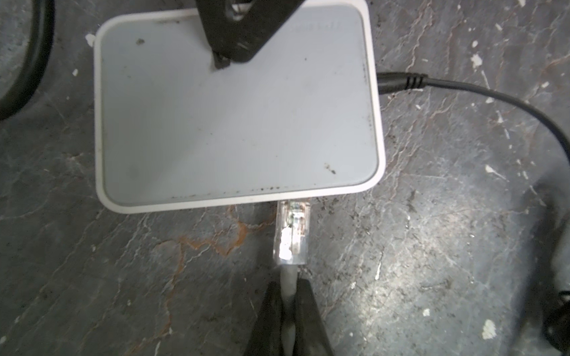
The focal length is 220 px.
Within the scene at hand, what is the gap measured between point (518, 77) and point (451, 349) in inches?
4.70

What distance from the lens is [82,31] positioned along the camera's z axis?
0.107 meters

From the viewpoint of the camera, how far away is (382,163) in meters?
0.081

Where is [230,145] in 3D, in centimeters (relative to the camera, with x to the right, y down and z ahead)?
(-2.0, -1.1, 8.2)

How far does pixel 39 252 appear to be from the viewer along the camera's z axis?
10.3 cm

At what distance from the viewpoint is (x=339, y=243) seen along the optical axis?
0.100 metres

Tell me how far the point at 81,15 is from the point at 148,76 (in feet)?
0.213

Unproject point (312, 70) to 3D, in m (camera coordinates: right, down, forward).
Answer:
(0.011, -0.039, 0.084)

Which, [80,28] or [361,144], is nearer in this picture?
[361,144]

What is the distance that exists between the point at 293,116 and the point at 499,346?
12.7 cm

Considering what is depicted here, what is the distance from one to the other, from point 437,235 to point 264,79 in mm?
97

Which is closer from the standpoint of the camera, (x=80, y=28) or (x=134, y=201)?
(x=134, y=201)

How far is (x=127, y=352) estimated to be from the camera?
0.101 meters

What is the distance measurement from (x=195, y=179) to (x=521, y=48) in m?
0.157

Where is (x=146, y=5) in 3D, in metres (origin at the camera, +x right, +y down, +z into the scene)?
(-0.067, -0.079, 0.107)

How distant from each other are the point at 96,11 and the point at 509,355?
0.239 m

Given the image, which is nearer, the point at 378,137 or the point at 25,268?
the point at 378,137

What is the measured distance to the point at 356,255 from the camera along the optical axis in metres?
0.100

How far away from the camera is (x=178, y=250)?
4.01 inches

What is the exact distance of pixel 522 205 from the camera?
9.9 cm

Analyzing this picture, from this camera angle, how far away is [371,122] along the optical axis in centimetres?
8.2
